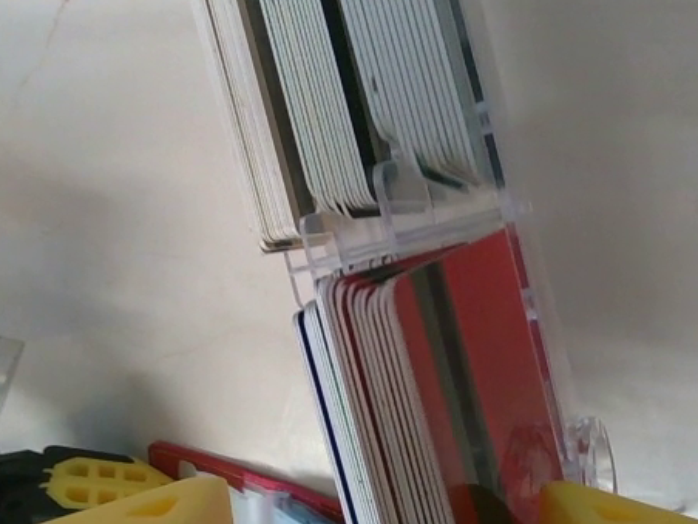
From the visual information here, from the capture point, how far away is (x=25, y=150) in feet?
1.026

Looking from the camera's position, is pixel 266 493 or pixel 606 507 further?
pixel 266 493

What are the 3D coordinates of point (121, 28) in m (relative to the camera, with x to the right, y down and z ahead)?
(-0.096, -0.099, 0.265)

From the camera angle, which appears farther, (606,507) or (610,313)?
(610,313)

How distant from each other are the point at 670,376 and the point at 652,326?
1.5 centimetres

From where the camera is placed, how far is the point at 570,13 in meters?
0.172

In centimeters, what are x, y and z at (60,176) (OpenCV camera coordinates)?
(-13.9, -4.1, 30.1)

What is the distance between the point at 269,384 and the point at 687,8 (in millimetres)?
193

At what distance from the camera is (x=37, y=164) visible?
0.308 metres

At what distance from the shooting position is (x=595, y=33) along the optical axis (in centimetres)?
16.9

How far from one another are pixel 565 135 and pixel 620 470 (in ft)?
0.340

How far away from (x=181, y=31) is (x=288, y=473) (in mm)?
185

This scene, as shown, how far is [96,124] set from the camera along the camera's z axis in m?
0.281

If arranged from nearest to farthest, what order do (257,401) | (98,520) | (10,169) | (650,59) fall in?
(98,520) < (650,59) < (257,401) < (10,169)

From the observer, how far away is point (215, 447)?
10.73 inches

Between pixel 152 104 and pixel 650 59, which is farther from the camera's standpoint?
pixel 152 104

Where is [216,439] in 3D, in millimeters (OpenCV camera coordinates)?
(-59, 80, 271)

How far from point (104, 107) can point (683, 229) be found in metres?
0.239

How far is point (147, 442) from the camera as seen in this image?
0.297 metres

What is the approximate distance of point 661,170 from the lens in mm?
165

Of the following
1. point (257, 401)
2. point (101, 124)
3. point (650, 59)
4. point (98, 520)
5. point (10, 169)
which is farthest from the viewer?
point (10, 169)

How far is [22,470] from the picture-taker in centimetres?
25.5
